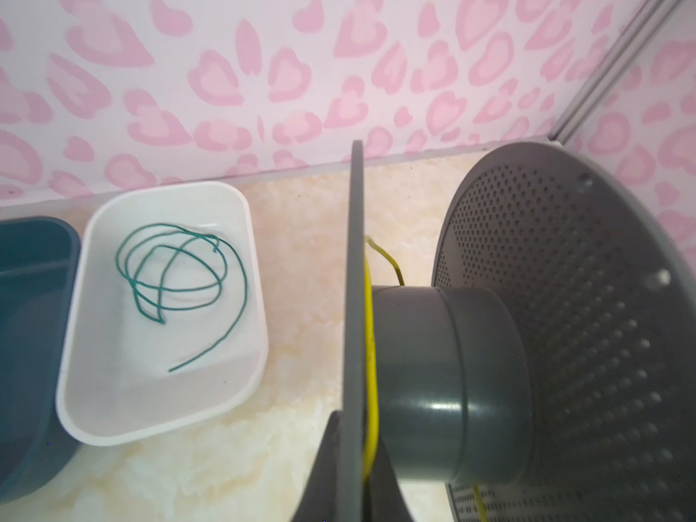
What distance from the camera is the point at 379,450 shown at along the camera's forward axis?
7.5 centimetres

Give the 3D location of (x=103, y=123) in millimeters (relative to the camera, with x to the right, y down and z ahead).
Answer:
(-300, -158, 359)

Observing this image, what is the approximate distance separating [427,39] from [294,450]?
0.492 m

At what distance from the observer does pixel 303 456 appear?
0.283 meters

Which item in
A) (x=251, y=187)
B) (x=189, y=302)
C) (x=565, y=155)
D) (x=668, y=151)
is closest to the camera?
(x=565, y=155)

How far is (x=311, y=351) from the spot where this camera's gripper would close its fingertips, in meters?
0.246

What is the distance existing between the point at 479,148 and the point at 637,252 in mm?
571

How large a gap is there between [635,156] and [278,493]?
72.7cm

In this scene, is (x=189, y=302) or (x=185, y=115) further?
(x=185, y=115)

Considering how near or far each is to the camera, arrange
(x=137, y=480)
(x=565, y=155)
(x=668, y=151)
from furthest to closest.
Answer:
(x=668, y=151) > (x=137, y=480) > (x=565, y=155)

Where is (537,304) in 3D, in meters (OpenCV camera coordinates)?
(0.063, 0.014, 0.097)

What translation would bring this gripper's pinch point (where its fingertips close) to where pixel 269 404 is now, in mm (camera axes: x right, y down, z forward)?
(-81, 87, 207)

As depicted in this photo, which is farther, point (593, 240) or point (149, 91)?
point (149, 91)

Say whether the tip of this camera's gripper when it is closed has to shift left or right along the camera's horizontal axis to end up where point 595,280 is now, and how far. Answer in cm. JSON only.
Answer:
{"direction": "right", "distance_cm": 6.4}

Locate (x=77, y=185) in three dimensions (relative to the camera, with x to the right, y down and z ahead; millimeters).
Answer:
(-377, -99, 408)

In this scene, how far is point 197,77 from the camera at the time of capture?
1.154 feet

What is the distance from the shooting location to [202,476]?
10.55 inches

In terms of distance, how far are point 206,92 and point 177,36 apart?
0.058 m

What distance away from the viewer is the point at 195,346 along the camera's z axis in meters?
0.318

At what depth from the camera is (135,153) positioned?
398 mm

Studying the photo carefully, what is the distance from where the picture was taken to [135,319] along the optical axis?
1.063 feet

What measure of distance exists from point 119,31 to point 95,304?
26.0 centimetres

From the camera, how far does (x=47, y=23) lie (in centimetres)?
27.9

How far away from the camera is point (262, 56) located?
0.354 metres

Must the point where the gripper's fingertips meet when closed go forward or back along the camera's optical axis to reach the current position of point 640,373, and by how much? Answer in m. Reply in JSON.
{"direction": "back", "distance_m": 0.032}

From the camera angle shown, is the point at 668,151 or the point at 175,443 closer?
the point at 175,443

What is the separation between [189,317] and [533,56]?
24.09 inches
